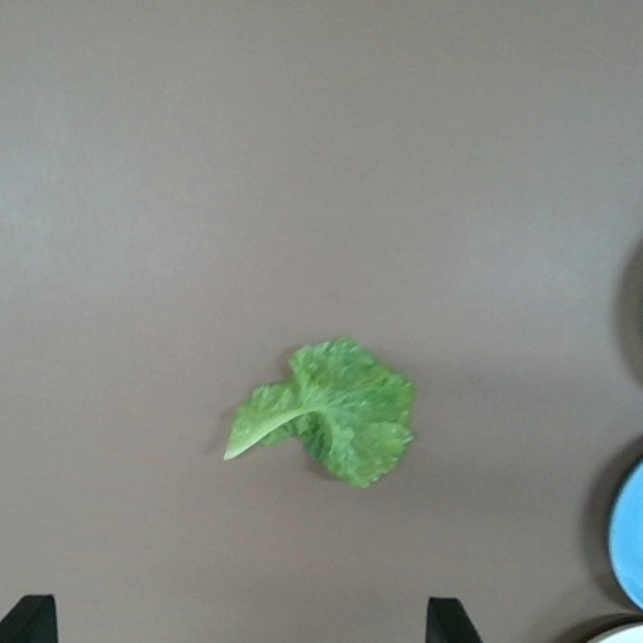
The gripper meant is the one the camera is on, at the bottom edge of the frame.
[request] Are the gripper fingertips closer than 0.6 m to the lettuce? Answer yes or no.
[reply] Yes.
